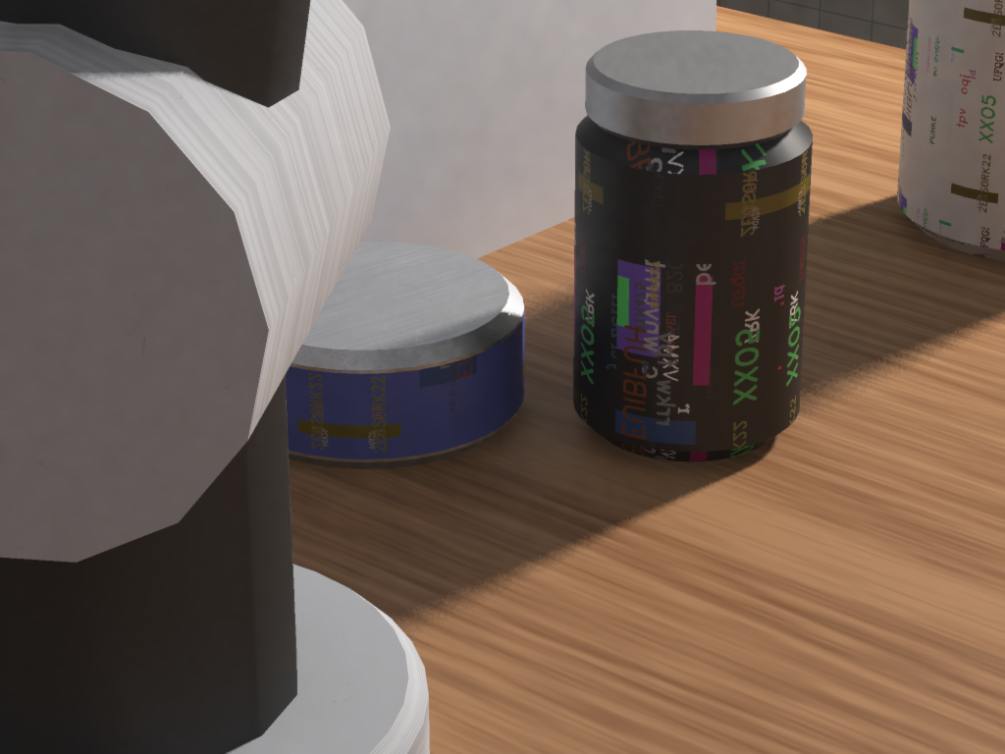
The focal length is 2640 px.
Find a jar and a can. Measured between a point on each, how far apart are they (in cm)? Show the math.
Jar: pixel (691, 243), depth ≈ 67.9 cm
Can: pixel (406, 360), depth ≈ 69.4 cm
Offset in the image plane ≈ 8.0 cm
Depth offset = 69.4 - 67.9 = 1.5 cm
Distance = sqrt(offset in the image plane^2 + depth offset^2) = sqrt(8.0^2 + 1.5^2) = 8.1 cm
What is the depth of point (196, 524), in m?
0.494
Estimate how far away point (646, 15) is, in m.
0.876
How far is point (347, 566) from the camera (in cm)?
65.9
